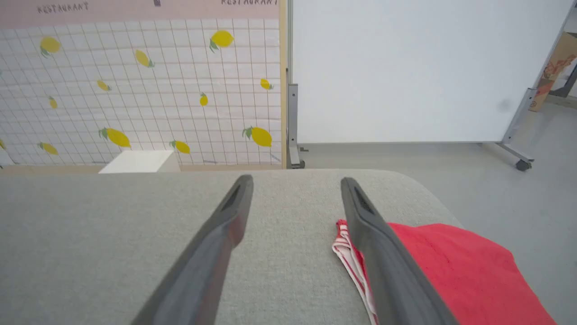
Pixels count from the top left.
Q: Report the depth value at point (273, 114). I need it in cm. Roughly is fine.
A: 86
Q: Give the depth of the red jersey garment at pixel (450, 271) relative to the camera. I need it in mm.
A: 239
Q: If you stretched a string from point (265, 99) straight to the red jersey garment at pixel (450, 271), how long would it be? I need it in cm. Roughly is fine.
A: 73
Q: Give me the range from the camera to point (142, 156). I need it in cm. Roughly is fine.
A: 90
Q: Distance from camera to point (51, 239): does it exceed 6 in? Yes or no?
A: Yes
